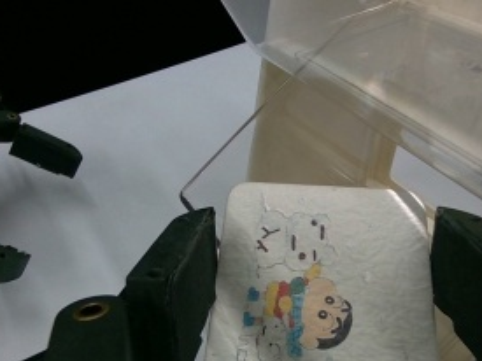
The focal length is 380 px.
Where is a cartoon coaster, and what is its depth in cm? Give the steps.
Pixel: (323, 325)
Edge pixels: (217, 285), (432, 300)
Apparent span = sqrt((432 - 217)^2 + (300 - 285)^2) = 216 px
Real span ≈ 5.0 cm
Depth = focal length * real span / apparent span = 380 * 5.0 / 216 = 8.8 cm
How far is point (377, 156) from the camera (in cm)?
26.1
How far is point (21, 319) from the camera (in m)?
0.213
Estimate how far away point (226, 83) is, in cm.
39.3
